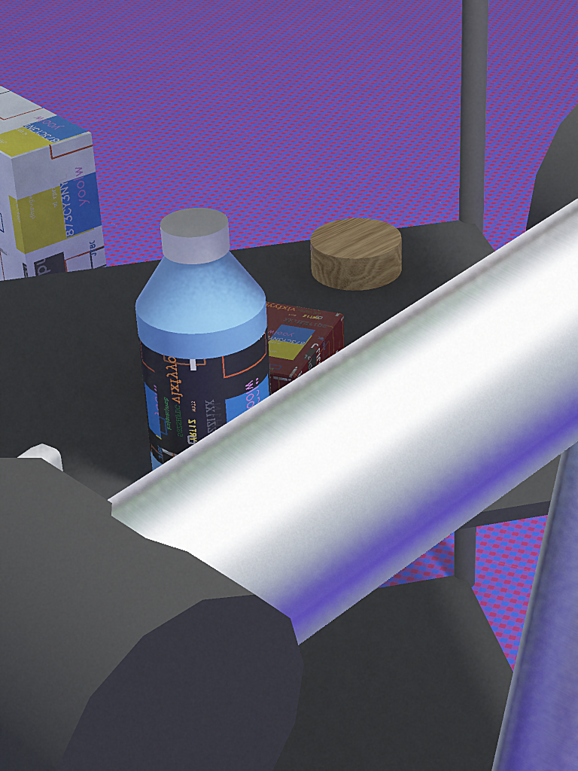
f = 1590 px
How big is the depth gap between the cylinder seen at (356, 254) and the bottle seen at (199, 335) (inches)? 8.3 inches
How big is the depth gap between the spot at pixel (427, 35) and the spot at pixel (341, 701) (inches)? 43.4 inches
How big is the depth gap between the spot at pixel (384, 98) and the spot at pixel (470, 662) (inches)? 34.9 inches
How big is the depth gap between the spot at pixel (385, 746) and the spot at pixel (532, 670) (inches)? 16.2 inches
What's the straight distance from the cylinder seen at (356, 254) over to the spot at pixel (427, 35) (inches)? 50.8 inches
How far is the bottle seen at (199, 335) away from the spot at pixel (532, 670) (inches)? 8.4 inches
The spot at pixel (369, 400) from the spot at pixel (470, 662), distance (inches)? 25.4 inches
